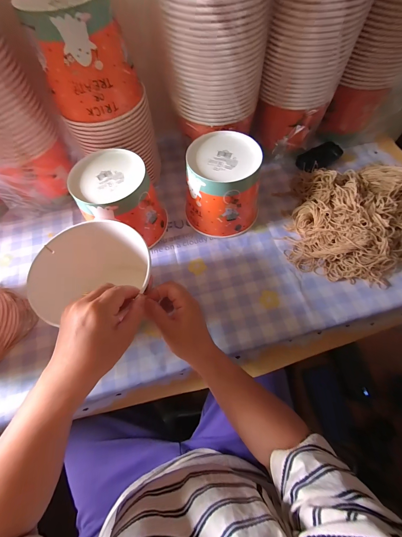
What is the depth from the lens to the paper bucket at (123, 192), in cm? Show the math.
Edges: (106, 148), (150, 247)
Real size parallel to the image plane ≈ 20.7 cm
Size in pixels = √((150 − 106)² + (247 − 148)²) = 108 px
Focal length ≈ 240 px
Distance from the camera = focal length × real size ÷ size in pixels = 240 × 20.7 ÷ 108 = 46.0 cm
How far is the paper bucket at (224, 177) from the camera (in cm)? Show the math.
Edges: (223, 130), (223, 237)
Real size parallel to the image plane ≈ 21.0 cm
Size in pixels = 237 − 130 = 107 px
Distance from the camera = focal length × real size ÷ size in pixels = 240 × 21.0 ÷ 107 = 47.1 cm
